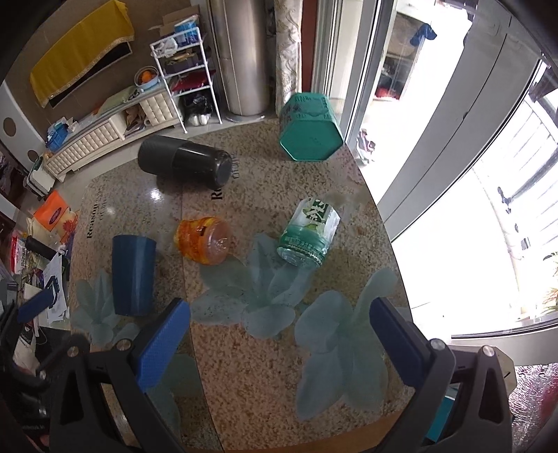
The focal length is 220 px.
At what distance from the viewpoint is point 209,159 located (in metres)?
0.30

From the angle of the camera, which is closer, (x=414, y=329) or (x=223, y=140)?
(x=414, y=329)

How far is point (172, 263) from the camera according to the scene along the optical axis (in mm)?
310

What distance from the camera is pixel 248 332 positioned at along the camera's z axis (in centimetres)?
27.3

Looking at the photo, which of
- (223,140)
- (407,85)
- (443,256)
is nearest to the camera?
(223,140)

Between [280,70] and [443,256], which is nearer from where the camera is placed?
[443,256]

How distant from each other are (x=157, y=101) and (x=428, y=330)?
2075mm

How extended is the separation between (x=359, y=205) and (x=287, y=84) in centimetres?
130.1

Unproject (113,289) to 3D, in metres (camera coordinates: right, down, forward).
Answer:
(-0.247, 0.077, 0.238)

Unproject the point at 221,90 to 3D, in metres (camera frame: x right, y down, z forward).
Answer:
(-0.462, -1.138, 1.328)

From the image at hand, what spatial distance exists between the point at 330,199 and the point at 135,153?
188.0 cm

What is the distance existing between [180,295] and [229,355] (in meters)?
0.12

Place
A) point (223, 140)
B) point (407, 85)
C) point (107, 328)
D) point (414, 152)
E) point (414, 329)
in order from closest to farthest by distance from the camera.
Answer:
1. point (414, 329)
2. point (107, 328)
3. point (223, 140)
4. point (414, 152)
5. point (407, 85)

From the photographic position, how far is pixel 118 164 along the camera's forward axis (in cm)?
142.6

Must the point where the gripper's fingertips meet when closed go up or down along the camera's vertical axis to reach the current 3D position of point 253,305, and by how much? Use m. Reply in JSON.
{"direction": "down", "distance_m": 0.059}

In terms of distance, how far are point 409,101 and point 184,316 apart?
2097 mm

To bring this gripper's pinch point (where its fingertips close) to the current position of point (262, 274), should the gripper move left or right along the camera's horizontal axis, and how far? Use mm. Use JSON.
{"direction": "left", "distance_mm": 28}

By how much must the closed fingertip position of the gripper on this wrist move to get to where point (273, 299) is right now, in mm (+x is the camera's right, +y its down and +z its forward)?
(-12, 50, 161)

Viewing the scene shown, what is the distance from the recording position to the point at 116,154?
147.2 cm

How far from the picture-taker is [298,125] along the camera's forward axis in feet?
0.97

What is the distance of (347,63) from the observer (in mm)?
1102

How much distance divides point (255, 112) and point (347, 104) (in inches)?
33.31

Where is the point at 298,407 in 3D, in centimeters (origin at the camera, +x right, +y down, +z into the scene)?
(2.4, 23.9, 23.0)

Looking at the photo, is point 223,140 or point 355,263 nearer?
point 355,263

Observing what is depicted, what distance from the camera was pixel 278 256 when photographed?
0.31 metres

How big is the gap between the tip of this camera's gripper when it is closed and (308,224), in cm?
14.6

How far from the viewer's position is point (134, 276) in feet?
0.81
